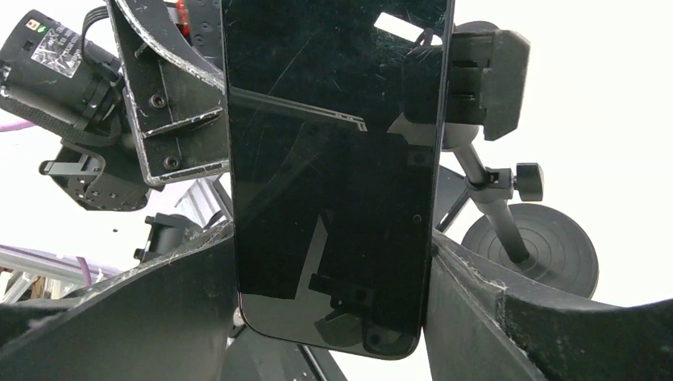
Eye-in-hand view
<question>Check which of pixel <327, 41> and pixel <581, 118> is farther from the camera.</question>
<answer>pixel <581, 118></answer>
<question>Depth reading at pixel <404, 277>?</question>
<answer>4.5 inches</answer>
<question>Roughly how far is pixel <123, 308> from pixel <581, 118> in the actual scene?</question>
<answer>16.4 inches</answer>
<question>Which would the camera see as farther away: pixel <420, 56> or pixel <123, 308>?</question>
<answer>pixel <420, 56></answer>
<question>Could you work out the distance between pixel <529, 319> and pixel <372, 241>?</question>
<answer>2.2 inches</answer>
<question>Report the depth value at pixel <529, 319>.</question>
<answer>2.6 inches</answer>
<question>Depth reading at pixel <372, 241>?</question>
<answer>4.5 inches</answer>
